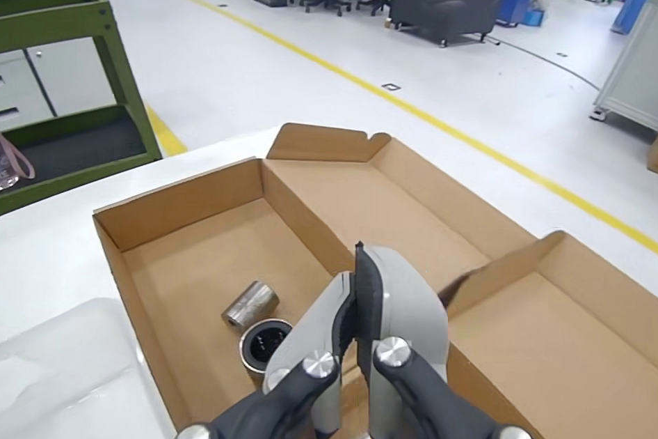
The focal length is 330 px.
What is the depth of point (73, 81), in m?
1.384
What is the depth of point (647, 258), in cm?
137.0
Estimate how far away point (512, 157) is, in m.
1.829
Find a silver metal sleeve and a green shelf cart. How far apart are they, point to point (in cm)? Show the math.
Silver metal sleeve: at (250, 303), depth ≈ 35.8 cm
Green shelf cart: at (126, 76), depth ≈ 67.8 cm
Offset across the image ≈ 58.7 cm
Depth offset = 67.8 − 35.8 = 32.0 cm
Distance = √(offset across the image² + depth offset²) = √(58.7² + 32.0²) = 66.9 cm
